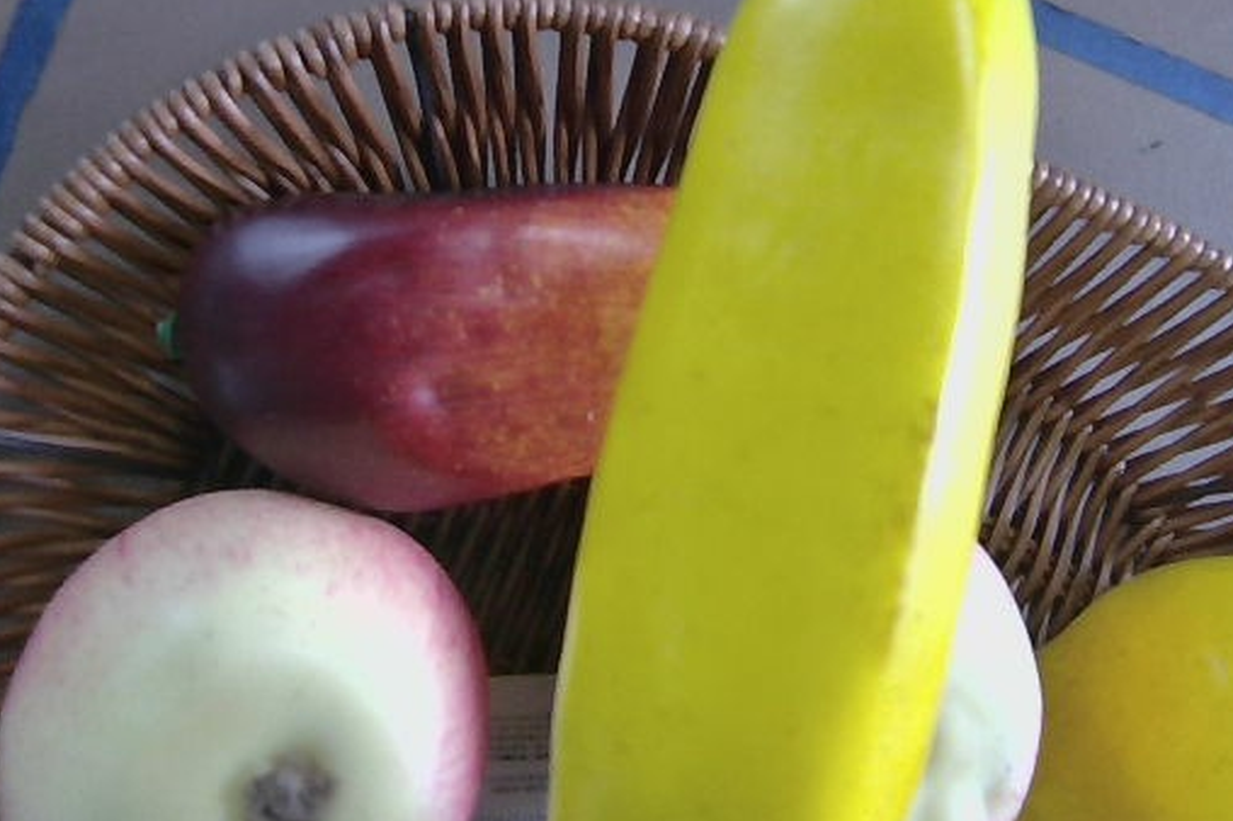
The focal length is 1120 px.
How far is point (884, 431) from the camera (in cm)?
11.3
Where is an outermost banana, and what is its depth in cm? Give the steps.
Pixel: (787, 494)
Edges: (631, 352), (995, 424)
Span in pixels = sqrt((995 - 631)^2 + (424 - 352)^2) = 371 px
True span ≈ 4.0 cm
Depth = focal length * true span / span in pixels = 1120 * 4.0 / 371 = 12.1 cm
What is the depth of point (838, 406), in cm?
11.3
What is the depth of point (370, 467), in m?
0.191
